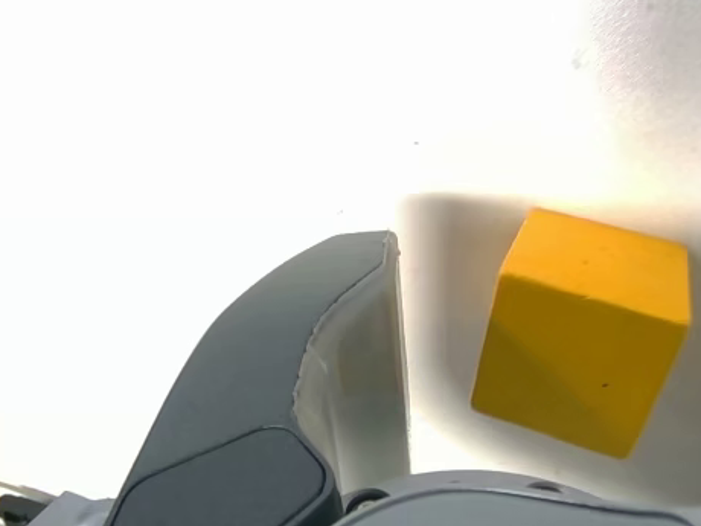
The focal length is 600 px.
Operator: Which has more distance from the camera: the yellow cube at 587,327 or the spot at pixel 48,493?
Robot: The spot at pixel 48,493
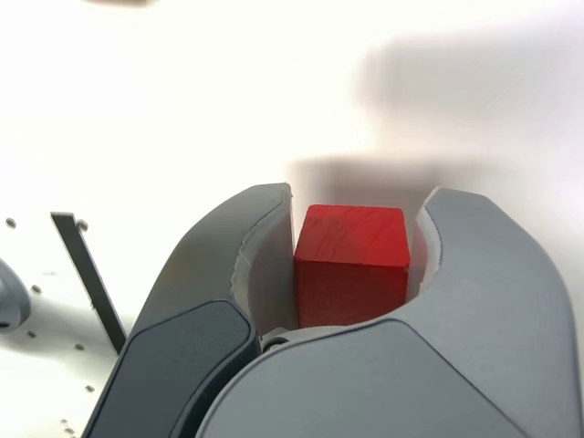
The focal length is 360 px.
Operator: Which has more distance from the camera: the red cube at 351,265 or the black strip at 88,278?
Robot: The black strip
